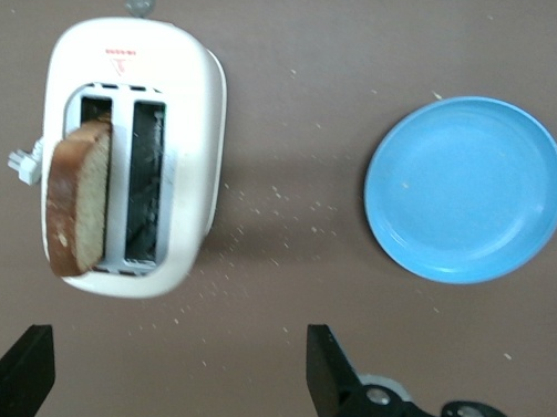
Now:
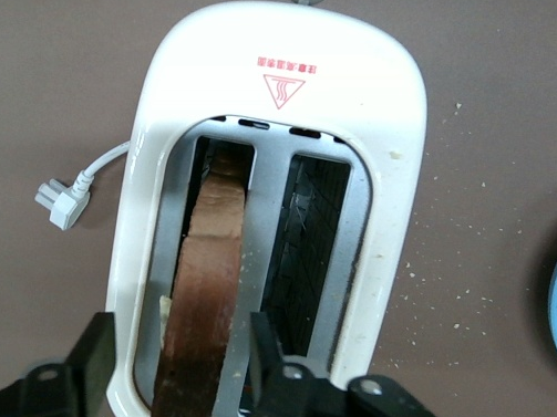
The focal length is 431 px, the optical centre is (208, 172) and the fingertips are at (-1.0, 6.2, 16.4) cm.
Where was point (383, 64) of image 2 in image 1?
[174, 45]
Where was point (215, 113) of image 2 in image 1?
[87, 82]
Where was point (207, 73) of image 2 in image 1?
[80, 60]
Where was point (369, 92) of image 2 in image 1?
[167, 62]
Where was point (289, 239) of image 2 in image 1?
[146, 157]
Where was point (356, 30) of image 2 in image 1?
[158, 28]
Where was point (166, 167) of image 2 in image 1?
[64, 117]
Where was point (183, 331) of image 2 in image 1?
[55, 175]
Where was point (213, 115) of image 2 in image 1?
[86, 83]
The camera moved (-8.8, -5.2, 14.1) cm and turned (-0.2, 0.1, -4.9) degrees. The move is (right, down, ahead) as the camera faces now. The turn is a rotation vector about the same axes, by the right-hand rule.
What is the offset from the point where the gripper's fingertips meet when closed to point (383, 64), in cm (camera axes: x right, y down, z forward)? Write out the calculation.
Same point in image 1: (174, 45)
Lens distortion: small
With the camera's turn undone = (174, 45) rotated by (0.2, -0.1, 4.9) degrees = (184, 41)
Disparity in x = 184 − 383 = -199 px
Pixels from centre = 184 − 208 = -24 px
Depth = (focal length × move right − pixels from centre × move ahead) ÷ disparity = (431 × (-8.8) − (-24) × 14.1) ÷ (-199) = (-3792.8 − (-338.4)) ÷ (-199) = -3454.4 ÷ (-199) = 17.4 cm
Right of the camera = (x − centre x) × depth ÷ focal length = (383 − 208) × 17.4 ÷ 431 = 7.1 cm
Down from the camera = (y − centre y) × depth ÷ focal length = (64 − 172) × 17.4 ÷ 431 = -4.4 cm
Offset = (right, down, depth) − fingertips = (7.1, -4.4, 17.4) − (-1.0, 6.2, 16.4) = (8.1, -10.6, 1.0) cm
Between the fingers? no
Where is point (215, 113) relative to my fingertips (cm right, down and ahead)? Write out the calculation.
Same point in image 1: (87, 82)
Lens distortion: small
With the camera's turn undone = (87, 82) rotated by (0.2, -0.1, 4.9) degrees = (94, 70)
Disparity in x = 94 − 215 = -121 px
Pixels from centre = 94 − 208 = -114 px
Depth = (focal length × move right − pixels from centre × move ahead) ÷ disparity = (431 × (-8.8) − (-114) × 14.1) ÷ (-121) = (-3792.8 − (-1607.4)) ÷ (-121) = -2185.4 ÷ (-121) = 18.1 cm
Right of the camera = (x − centre x) × depth ÷ focal length = (215 − 208) × 18.1 ÷ 431 = 0.3 cm
Down from the camera = (y − centre y) × depth ÷ focal length = (113 − 172) × 18.1 ÷ 431 = -2.5 cm
Offset = (right, down, depth) − fingertips = (0.3, -2.5, 18.1) − (-1.0, 6.2, 16.4) = (1.3, -8.7, 1.7) cm
Between the fingers? no
